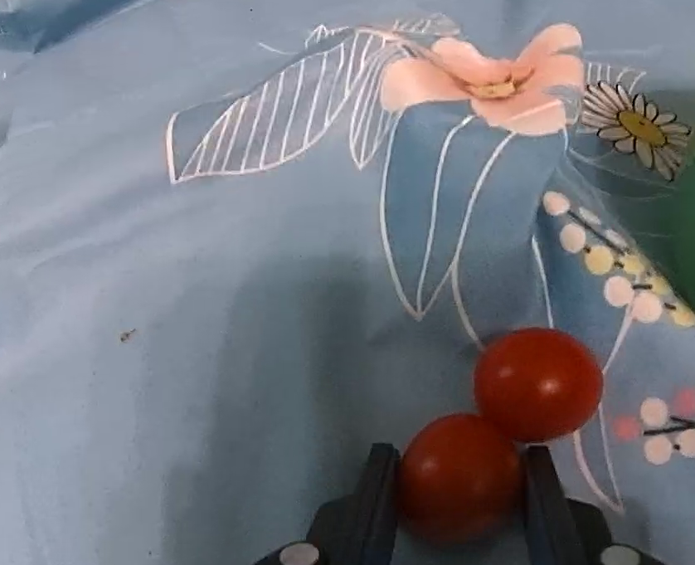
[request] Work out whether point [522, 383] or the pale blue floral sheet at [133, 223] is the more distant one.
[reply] The pale blue floral sheet at [133, 223].
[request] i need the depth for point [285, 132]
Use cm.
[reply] 18.0cm.
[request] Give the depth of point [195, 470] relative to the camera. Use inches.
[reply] 5.1in.
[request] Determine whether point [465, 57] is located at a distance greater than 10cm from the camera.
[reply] Yes.
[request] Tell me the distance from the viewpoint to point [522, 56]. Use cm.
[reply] 19.9cm.
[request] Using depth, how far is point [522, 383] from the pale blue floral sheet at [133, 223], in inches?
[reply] 5.3in.
